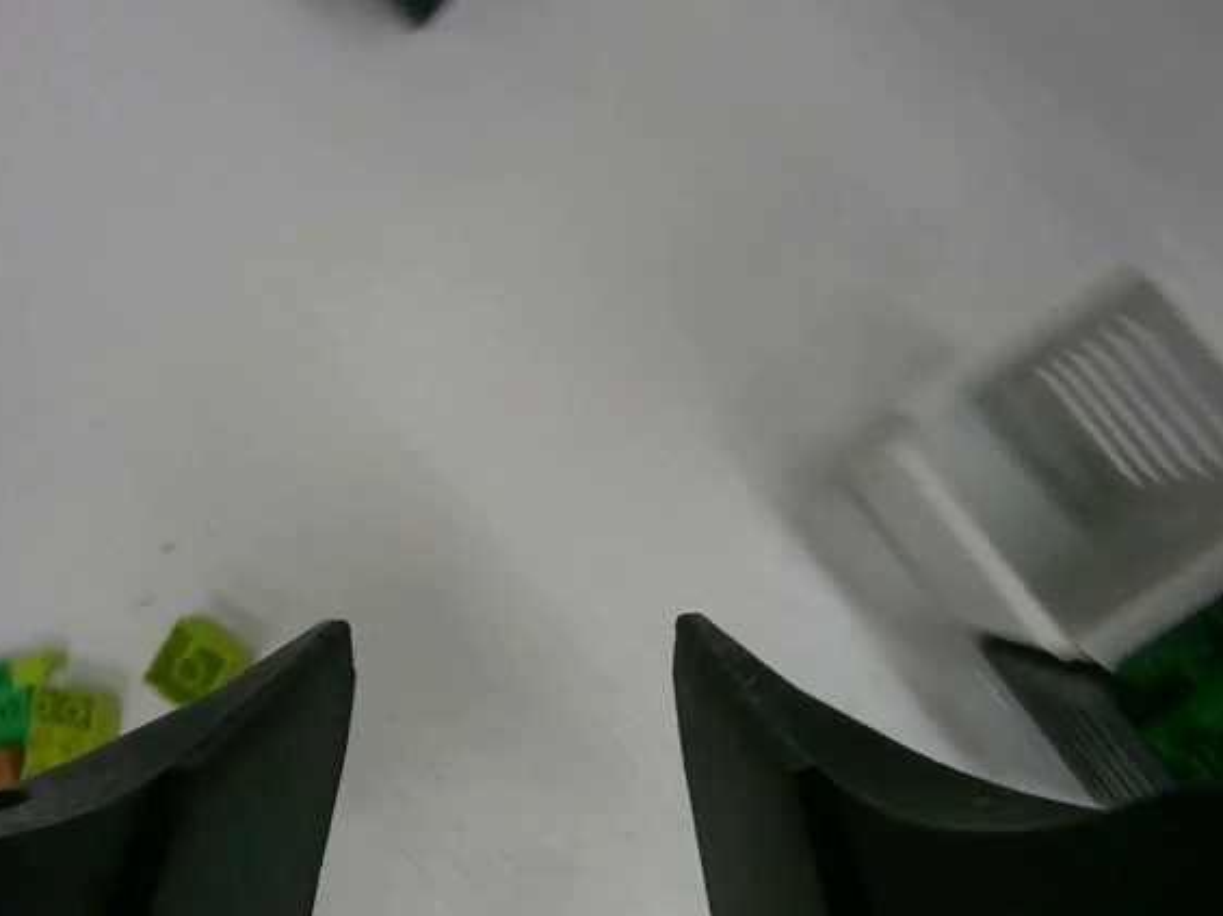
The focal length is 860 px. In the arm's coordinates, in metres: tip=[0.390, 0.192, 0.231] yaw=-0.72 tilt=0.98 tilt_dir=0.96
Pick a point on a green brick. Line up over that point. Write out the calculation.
Green brick: at (200, 655)
Going straight down, the gripper lands at: (608, 620)
Gap right in the image: about -0.177 m
Gap up in the image: about -0.015 m
Image right, in the arm's axes = (cos(yaw), sin(yaw)) = (cos(-0.72), sin(-0.72)) = (0.752, -0.659)
Image up, in the arm's axes = (-sin(yaw), cos(yaw)) = (0.659, 0.752)
Move = gap right * image right + gap up * image up = -0.177 * (0.752, -0.659) + (-0.015) * (0.659, 0.752) = (-0.143, 0.105) m
Goal = tip + move = (0.390, 0.192) + (-0.143, 0.105) = (0.247, 0.297) m
Length of the move = sqrt((-0.143)^2 + 0.105^2) = 0.177 m
Lined up already (within 0.02 m)? 0.177 >= 0.02, so no
